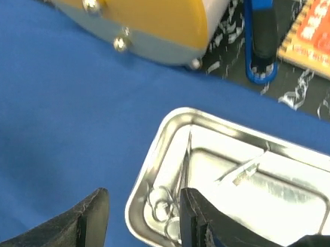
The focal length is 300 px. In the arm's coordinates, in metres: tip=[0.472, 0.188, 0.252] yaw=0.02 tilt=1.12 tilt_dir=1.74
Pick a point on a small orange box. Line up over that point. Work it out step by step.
Small orange box: at (328, 29)
Going straight down, the gripper lands at: (199, 212)
Offset right in the picture ≈ 0.163 m
Offset up in the picture ≈ 0.212 m
Picture right, in the arm's axes = (cos(yaw), sin(yaw)) = (cos(0.02), sin(0.02)) = (1.000, 0.020)
Picture up, in the arm's axes = (-sin(yaw), cos(yaw)) = (-0.020, 1.000)
Move = offset right * picture right + offset up * picture up = 0.163 * (1.000, 0.020) + 0.212 * (-0.020, 1.000) = (0.159, 0.215) m
Target = tip + move = (0.472, 0.188) + (0.159, 0.215) = (0.631, 0.403) m
Distance to move = sqrt(0.159^2 + 0.215^2) = 0.267 m
Already lined up (within 0.02 m)? 0.267 >= 0.02, so no
